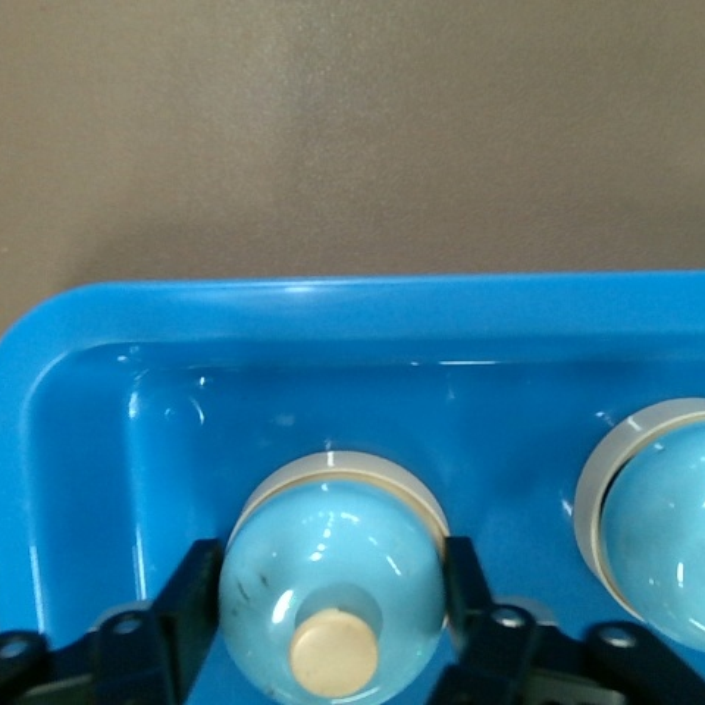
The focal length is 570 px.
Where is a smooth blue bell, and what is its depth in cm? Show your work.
Pixel: (335, 564)
Edge pixels: (221, 577), (442, 577)
Size in the image = 442 - 221 = 221 px
Real size ~ 5.2 cm
Depth = focal length * real size / size in the image = 570 * 5.2 / 221 = 13.4 cm
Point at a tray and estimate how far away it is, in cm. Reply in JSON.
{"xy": [43, 441], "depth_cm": 13.7}
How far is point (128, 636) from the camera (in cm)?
10.8
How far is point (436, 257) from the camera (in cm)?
16.0
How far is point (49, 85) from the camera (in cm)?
15.3
